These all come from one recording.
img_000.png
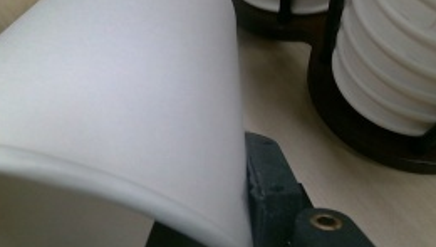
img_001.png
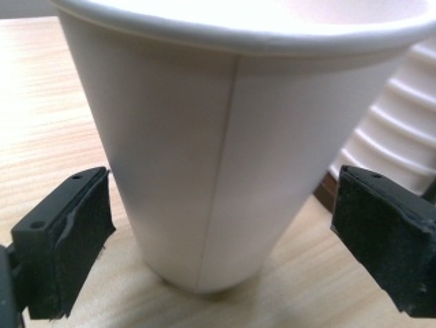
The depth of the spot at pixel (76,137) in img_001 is 186 mm.
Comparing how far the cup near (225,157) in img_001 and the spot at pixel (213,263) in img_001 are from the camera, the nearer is the cup near (225,157) in img_001.
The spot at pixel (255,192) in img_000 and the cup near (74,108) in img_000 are 42 mm apart.
